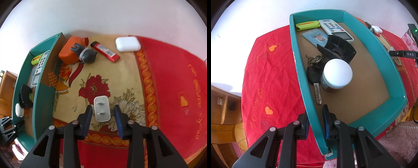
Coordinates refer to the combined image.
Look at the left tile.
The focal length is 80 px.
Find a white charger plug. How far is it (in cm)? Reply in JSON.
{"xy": [102, 108], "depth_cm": 12.1}
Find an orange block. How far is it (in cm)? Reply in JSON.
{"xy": [70, 53], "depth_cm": 14.4}
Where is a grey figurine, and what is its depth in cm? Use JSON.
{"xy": [86, 55], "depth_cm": 14.4}
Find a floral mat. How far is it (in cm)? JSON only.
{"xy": [129, 77], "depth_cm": 14.4}
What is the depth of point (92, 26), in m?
0.168
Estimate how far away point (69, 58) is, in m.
0.153
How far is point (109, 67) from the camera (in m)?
0.158
